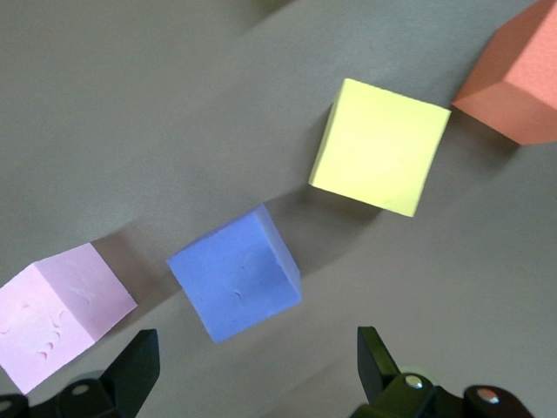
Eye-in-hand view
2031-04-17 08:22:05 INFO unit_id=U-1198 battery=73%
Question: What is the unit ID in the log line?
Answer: U-1198

Question: distance left right from fingers to the yellow block near (381, 145)? Reply in plain English.
Answer: In the left-right direction, the yellow block near (381, 145) is displaced from the claw by 6.7 cm right.

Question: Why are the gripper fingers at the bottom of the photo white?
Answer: They aren't white; the gripper fingers are black.

Question: right of the claw: the pink block near (57, 308)? Write 1 for yes and 0 for no.
Answer: 0

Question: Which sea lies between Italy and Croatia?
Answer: The Adriatic Sea

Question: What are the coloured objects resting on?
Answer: They are resting on a plain grey surface.

Question: How much farther forward along the gripper's pointing direction is the purple block near (235, 271) than the fingertips? Reply in plain English.
Answer: The approach depth from the fingertips to the purple block near (235, 271) is about 3.3 cm.

Question: What lateral offset separates the purple block near (235, 271) from the gripper's fingertips? Reply in plain English.
Answer: The TCP must translate sideways to align with the purple block near (235, 271), by 1.5 cm left.

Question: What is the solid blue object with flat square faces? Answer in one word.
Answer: Cube

